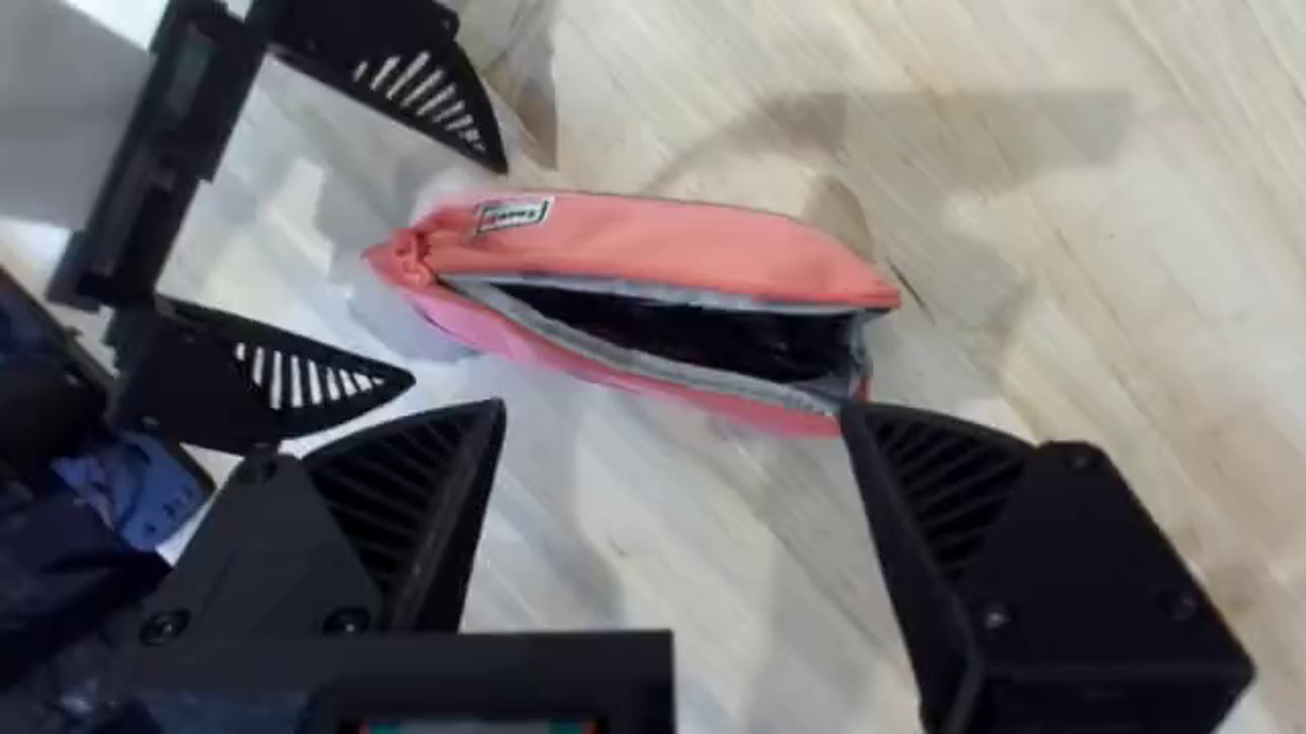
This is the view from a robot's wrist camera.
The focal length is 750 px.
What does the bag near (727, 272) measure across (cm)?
7.7

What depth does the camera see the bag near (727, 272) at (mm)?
284

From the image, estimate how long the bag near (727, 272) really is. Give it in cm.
19.6

